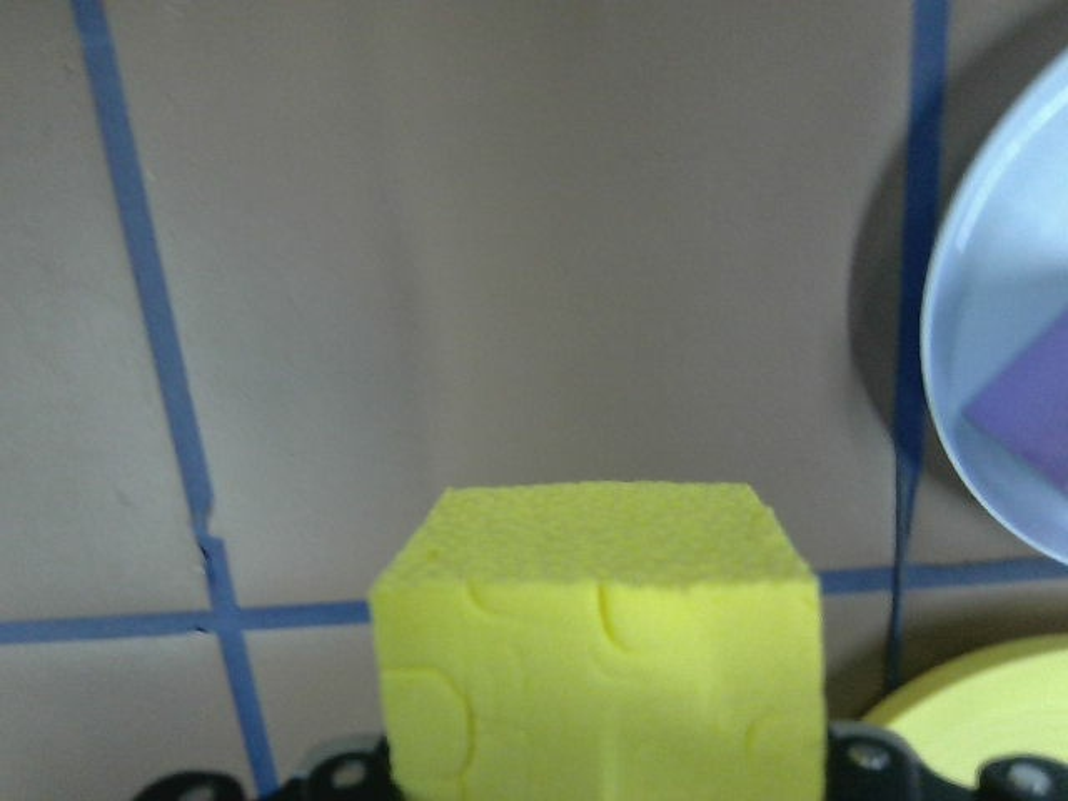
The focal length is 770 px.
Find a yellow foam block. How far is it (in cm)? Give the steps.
Location: (599, 643)
Endpoints: (374, 641), (821, 641)
Apparent size = 821 - 374 = 447 px
Physical size ≈ 5.6 cm
Distance = focal length * physical size / apparent size = 770 * 5.6 / 447 = 9.6 cm
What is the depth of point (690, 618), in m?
0.095
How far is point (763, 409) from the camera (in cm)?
25.5
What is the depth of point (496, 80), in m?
0.228
